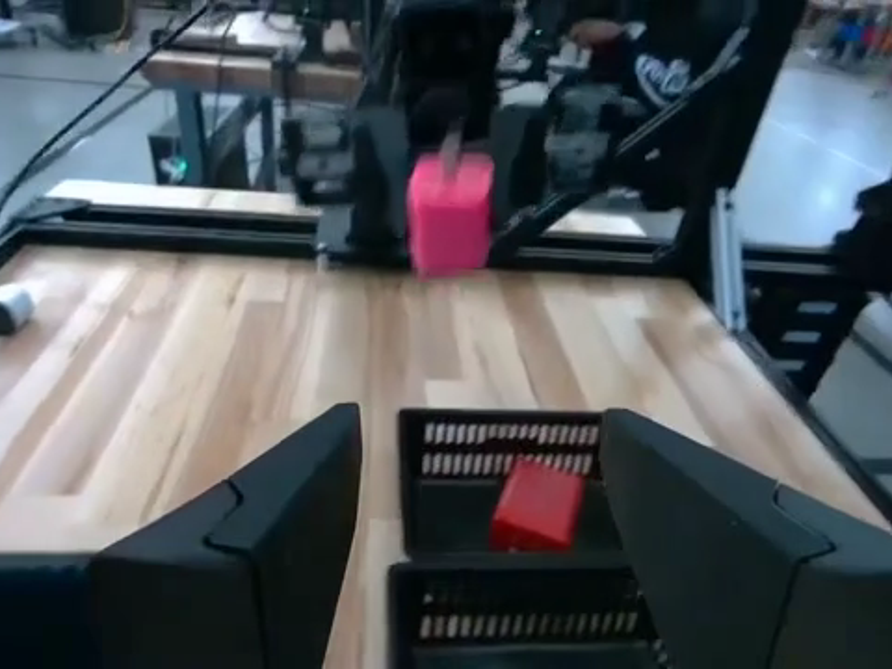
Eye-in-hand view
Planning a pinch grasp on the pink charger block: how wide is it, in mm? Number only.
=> 35
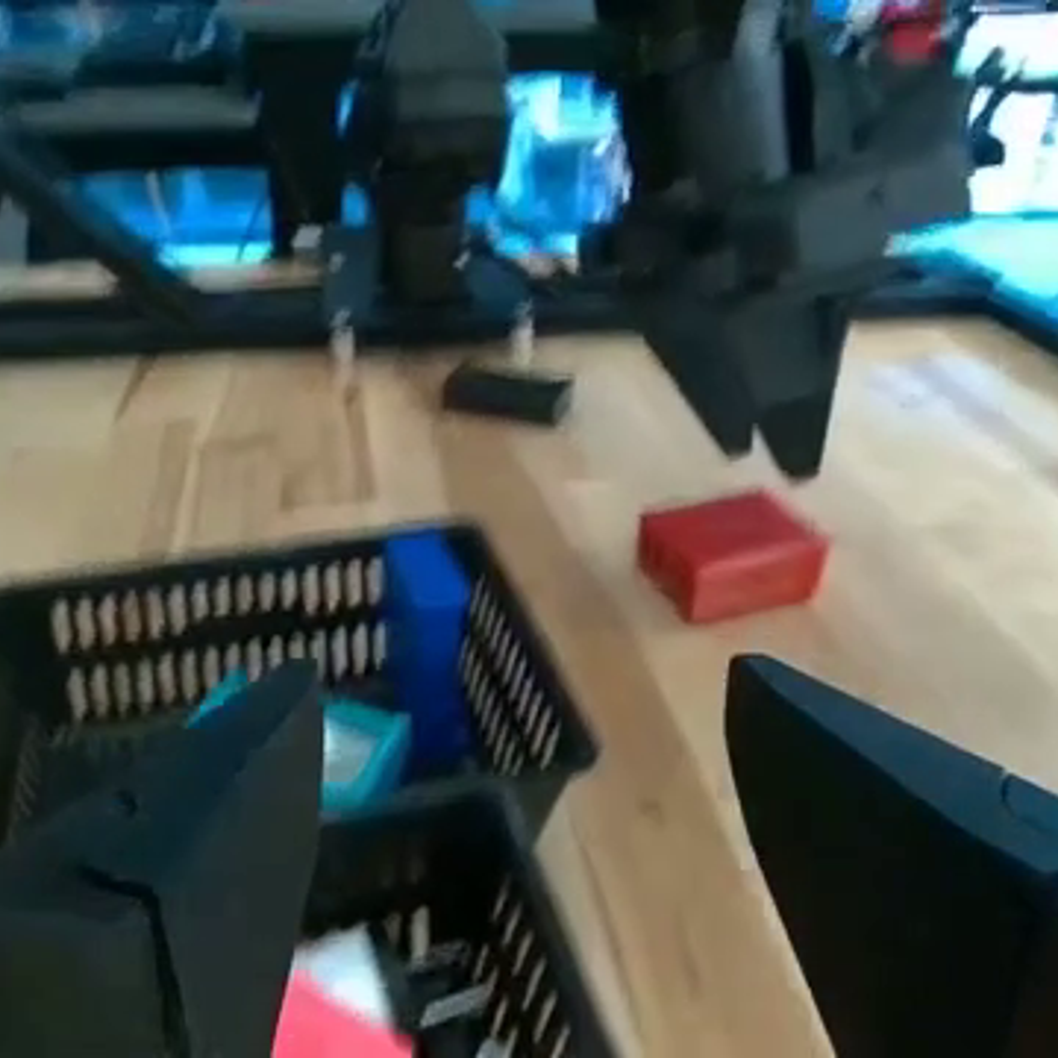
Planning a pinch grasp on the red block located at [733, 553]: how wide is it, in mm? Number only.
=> 45
